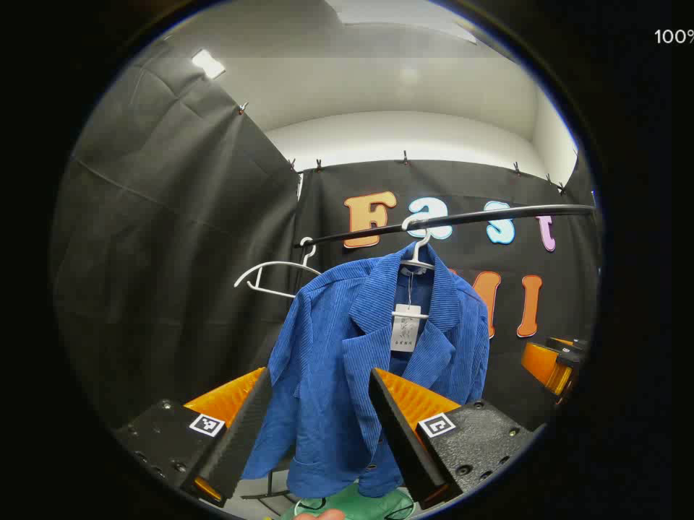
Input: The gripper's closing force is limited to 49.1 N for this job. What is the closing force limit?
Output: 49.1 N
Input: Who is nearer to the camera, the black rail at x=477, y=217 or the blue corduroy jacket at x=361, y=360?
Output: the blue corduroy jacket
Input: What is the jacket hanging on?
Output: A white hanger on the rail
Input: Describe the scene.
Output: A blue corduroy jacket with a paper tag hangs from a dark rail, beside an empty white hanger. Black cloth covers the walls behind, with large colourful letters on it. Two black and orange gripper jaws reach in from the bottom.
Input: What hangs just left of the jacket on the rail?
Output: An empty white hanger
